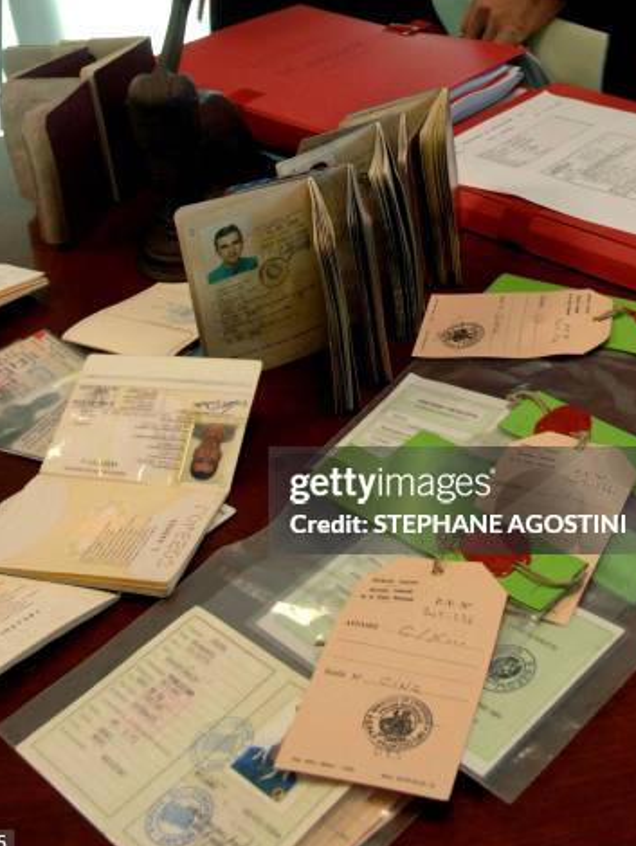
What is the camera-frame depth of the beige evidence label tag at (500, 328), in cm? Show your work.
Edge pixels: (418, 331), (612, 322)
Real span parallel to the image plane: about 16.3 cm
Apparent span = sqrt((612 - 418)^2 + (331 - 322)^2) = 194 px
Focal length: about 1020 px
Distance = focal length * real span / apparent span = 1020 * 16.3 / 194 = 85.7 cm
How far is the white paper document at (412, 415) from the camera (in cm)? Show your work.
Edge pixels: (340, 439), (507, 439)
Real span parallel to the image plane: about 12.5 cm
Apparent span = 507 - 340 = 167 px
Distance = focal length * real span / apparent span = 1020 * 12.5 / 167 = 76.3 cm
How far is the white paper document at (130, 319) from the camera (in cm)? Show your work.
Edge pixels: (61, 336), (198, 332)
Real span parallel to the image plane: about 12.2 cm
Apparent span = sqrt((198 - 61)^2 + (336 - 332)^2) = 137 px
Distance = focal length * real span / apparent span = 1020 * 12.2 / 137 = 90.8 cm
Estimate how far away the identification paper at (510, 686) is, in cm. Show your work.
Edge pixels: (327, 559), (555, 705)
Real span parallel to the image plane: about 15.2 cm
Apparent span = sqrt((555 - 327)^2 + (705 - 559)^2) = 271 px
Distance = focal length * real span / apparent span = 1020 * 15.2 / 271 = 57.2 cm
